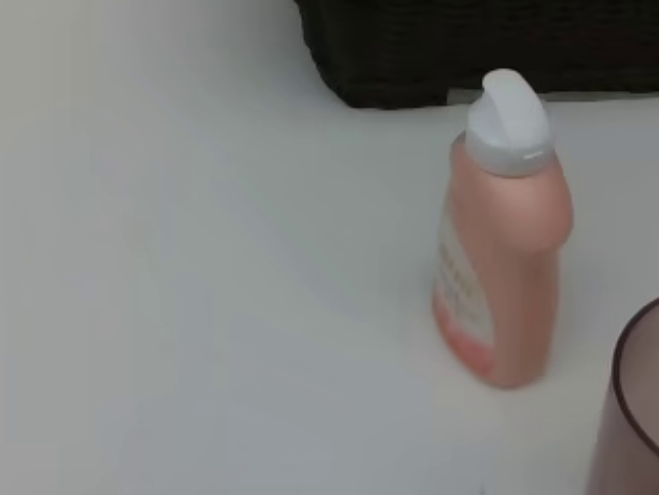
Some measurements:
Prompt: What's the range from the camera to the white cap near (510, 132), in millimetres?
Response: 390 mm.

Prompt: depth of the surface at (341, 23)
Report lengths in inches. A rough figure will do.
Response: 20 in.

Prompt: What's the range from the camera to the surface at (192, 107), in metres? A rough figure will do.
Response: 0.56 m.

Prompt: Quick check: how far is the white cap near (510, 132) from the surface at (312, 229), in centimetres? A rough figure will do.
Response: 14 cm.

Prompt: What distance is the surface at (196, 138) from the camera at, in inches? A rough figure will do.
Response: 22 in.

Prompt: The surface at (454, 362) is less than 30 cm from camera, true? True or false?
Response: False.

